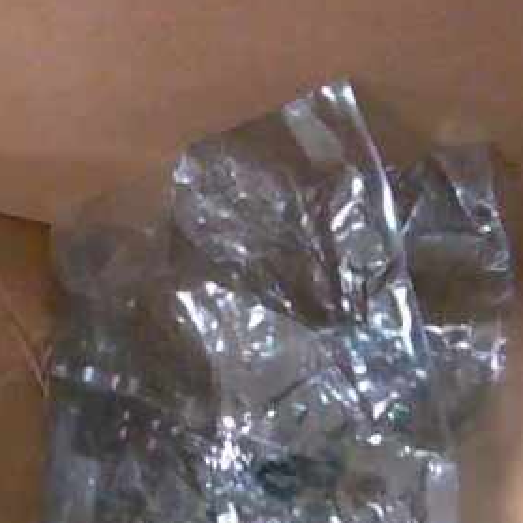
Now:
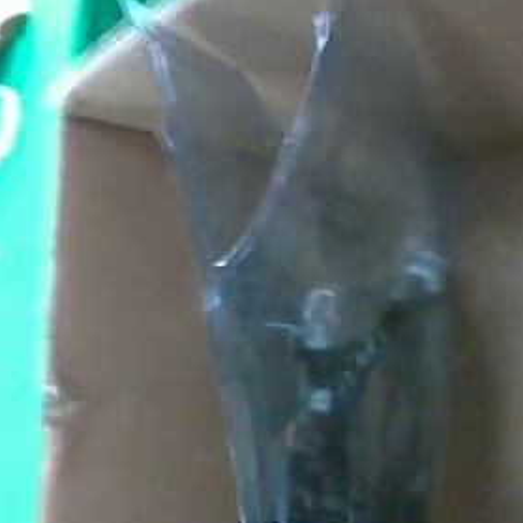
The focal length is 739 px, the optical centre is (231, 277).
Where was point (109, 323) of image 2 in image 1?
out of view
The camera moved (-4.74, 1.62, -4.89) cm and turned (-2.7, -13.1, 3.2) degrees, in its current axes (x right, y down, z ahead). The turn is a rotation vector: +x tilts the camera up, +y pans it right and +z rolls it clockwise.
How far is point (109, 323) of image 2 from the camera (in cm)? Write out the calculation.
Same point in image 1: out of view, so can't triangulate
Depth by eye ≈ 26.2 cm
